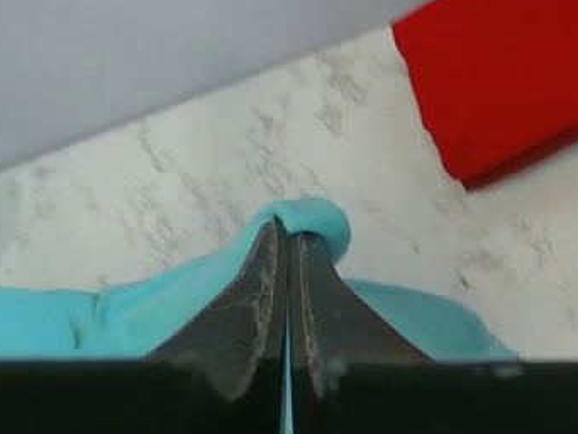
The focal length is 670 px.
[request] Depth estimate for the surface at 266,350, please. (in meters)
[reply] Roughly 0.083 m.
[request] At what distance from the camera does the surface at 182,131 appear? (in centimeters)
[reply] The camera is 83.6 cm from the surface at 182,131.
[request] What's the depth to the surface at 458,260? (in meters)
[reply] Its depth is about 0.612 m.
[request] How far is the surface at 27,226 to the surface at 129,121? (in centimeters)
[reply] Close to 18.8 cm.
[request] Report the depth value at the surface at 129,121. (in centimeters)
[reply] Looks like 88.3 cm.
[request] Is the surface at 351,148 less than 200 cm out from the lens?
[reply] yes
